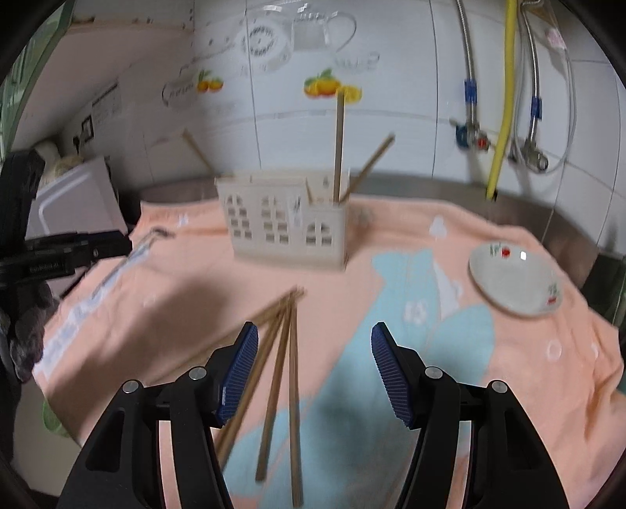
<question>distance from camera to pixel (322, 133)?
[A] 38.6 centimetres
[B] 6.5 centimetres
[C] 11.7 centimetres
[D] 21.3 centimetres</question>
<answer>[A]</answer>
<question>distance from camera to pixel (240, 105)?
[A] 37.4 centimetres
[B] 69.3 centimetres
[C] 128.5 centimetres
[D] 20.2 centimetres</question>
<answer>[A]</answer>
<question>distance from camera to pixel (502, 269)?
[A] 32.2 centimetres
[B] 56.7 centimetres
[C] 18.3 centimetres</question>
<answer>[A]</answer>
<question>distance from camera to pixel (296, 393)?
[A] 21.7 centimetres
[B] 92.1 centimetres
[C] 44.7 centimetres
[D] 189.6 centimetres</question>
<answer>[A]</answer>
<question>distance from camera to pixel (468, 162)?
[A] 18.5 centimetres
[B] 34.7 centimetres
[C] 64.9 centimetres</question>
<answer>[B]</answer>
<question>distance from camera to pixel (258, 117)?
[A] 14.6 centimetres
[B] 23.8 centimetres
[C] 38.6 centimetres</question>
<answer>[C]</answer>
